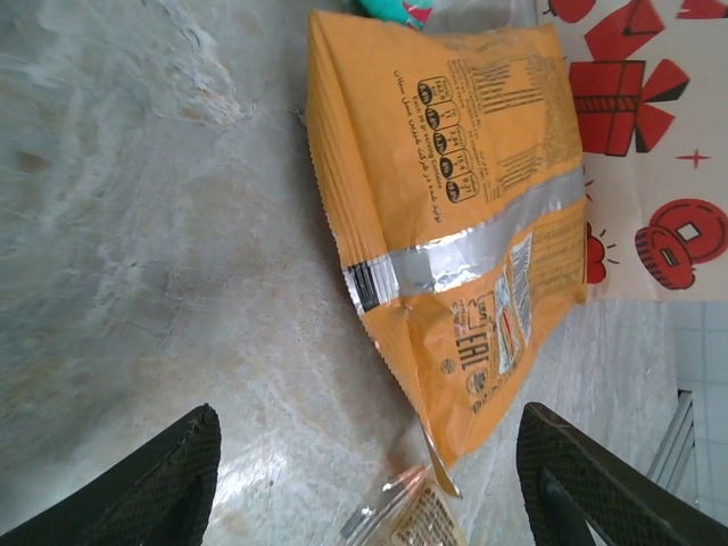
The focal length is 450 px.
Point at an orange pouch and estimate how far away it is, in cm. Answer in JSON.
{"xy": [454, 205], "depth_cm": 14.1}
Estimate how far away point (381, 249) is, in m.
0.14
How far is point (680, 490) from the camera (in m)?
0.52
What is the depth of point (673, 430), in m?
0.51
